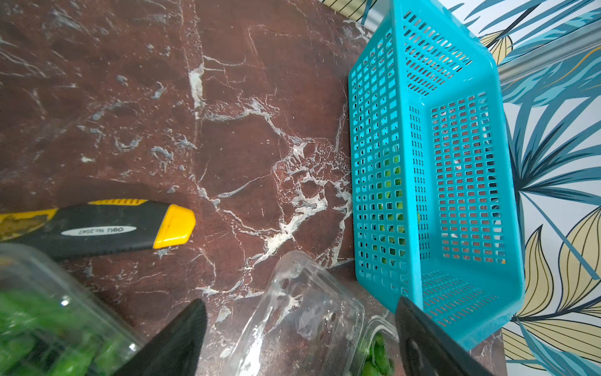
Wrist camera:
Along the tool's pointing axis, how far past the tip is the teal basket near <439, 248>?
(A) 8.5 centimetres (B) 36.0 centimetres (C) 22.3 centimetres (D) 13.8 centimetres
C
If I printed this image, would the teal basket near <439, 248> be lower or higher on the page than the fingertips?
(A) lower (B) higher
B
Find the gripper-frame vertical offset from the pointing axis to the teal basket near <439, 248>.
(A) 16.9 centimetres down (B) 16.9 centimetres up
A
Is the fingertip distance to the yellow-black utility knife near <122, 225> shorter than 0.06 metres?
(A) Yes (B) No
B
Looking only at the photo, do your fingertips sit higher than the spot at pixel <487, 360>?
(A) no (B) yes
B
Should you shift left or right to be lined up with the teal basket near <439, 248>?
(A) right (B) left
A
